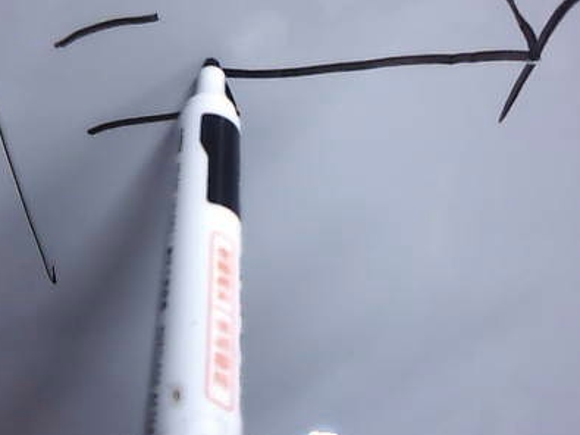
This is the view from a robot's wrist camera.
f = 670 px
How far from the camera would you say the answer at pixel (x=395, y=63) is? I need it in inches.
6.4 in.

Tell me the distance from the camera to pixel (x=93, y=375). I need it in inches.
10.7 in.

Which is nearer to us in this shot, pixel (x=476, y=13) or pixel (x=361, y=306)?
Pixel (x=476, y=13).

Is pixel (x=245, y=235) or is pixel (x=344, y=434) the farther one from the camera?
Pixel (x=344, y=434).

Estimate how far the answer at pixel (x=395, y=63) lies from pixel (x=361, y=306) in the physical scene. I need it in inches.
3.4 in.

Which has the larger distance to the camera, pixel (x=131, y=315) or pixel (x=91, y=19)?
Pixel (x=131, y=315).

Measure the straight-line distance from pixel (x=245, y=235) to pixel (x=93, y=375). I need it in inches.
4.3 in.

